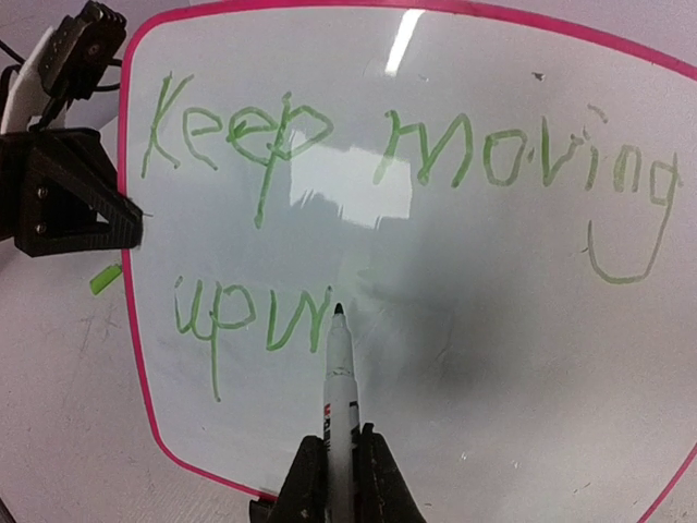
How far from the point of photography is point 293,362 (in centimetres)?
17.2

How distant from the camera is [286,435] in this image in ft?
0.62

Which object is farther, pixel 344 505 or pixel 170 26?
pixel 170 26

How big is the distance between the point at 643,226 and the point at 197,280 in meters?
0.20

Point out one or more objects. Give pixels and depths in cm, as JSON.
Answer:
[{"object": "white marker", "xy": [339, 372], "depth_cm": 11.0}]

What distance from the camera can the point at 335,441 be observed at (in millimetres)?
89

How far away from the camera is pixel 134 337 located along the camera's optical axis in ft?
0.65

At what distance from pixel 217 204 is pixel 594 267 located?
0.528ft

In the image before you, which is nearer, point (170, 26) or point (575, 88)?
point (575, 88)

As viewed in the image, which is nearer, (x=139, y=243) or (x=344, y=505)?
(x=344, y=505)

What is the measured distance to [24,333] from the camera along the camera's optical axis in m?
0.32

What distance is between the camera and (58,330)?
0.32 m

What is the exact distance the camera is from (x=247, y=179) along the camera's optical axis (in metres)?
0.15

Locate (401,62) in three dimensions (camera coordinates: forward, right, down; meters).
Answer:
(0.123, 0.022, -0.073)

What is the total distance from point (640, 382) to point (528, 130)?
0.13 meters

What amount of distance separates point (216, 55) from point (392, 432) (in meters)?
0.19

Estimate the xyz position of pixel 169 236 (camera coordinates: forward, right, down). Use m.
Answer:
(0.169, -0.083, -0.012)

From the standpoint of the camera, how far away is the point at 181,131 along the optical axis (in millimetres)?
151
